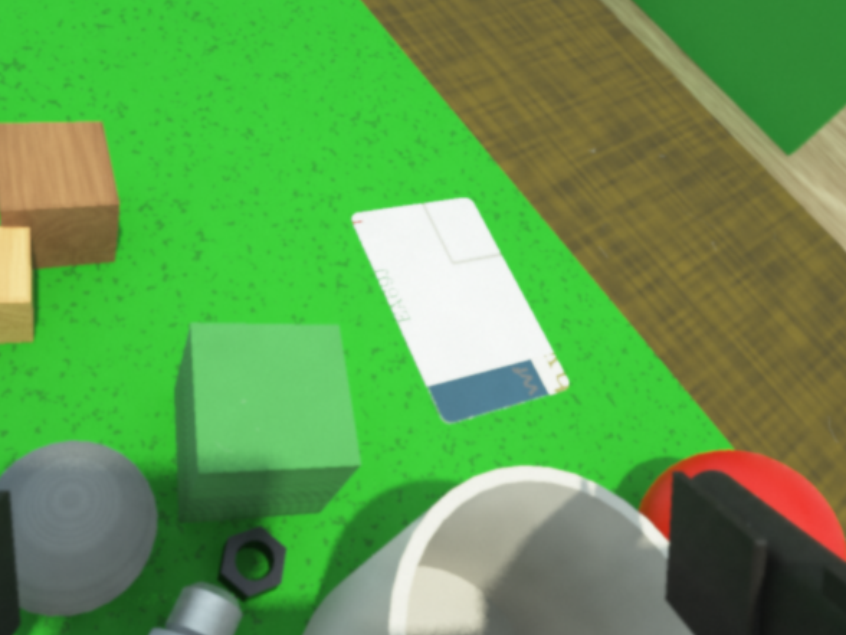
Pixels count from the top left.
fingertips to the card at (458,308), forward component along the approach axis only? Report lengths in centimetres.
15.3 centimetres
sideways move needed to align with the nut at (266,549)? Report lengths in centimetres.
2.0 centimetres left
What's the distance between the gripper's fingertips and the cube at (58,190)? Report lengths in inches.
5.6 inches
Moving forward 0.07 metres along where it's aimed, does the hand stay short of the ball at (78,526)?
no
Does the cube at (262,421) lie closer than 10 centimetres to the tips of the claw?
yes
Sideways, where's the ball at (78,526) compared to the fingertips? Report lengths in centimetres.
5.7 centimetres left
